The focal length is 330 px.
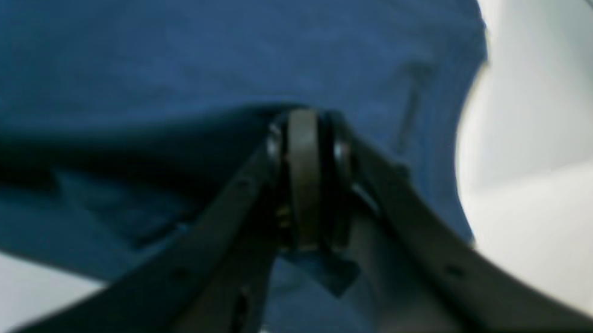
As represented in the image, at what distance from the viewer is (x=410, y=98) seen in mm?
213

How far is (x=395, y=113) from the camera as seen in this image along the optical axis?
209 mm

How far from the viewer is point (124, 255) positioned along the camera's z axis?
18.1 cm

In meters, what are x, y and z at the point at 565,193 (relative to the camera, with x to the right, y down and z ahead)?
(0.209, 0.021, 0.241)

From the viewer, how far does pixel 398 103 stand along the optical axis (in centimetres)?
21.1

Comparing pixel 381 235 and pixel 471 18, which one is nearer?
pixel 381 235

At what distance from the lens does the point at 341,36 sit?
0.705 ft

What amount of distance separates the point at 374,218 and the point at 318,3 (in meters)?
0.186

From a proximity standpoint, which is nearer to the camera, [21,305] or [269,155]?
[269,155]

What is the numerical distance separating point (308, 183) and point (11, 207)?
17.3 centimetres

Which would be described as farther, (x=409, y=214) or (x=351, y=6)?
(x=351, y=6)

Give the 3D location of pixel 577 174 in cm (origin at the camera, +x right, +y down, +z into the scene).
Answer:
(22.3, 0.6, 24.5)

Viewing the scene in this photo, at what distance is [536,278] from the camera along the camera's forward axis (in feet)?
0.746

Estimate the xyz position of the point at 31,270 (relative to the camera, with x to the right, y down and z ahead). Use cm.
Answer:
(-14.1, 5.6, 18.7)

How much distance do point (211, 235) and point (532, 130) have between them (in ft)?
0.896

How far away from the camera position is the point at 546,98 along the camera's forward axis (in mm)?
251

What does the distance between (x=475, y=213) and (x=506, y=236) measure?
1.15 inches

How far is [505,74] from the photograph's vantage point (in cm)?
25.0

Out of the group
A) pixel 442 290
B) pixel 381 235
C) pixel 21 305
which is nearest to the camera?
pixel 442 290

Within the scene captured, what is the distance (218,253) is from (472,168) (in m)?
0.226

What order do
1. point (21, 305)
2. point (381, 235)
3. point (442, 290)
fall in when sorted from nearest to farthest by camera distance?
point (442, 290) < point (381, 235) < point (21, 305)

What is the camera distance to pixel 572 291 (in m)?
0.229
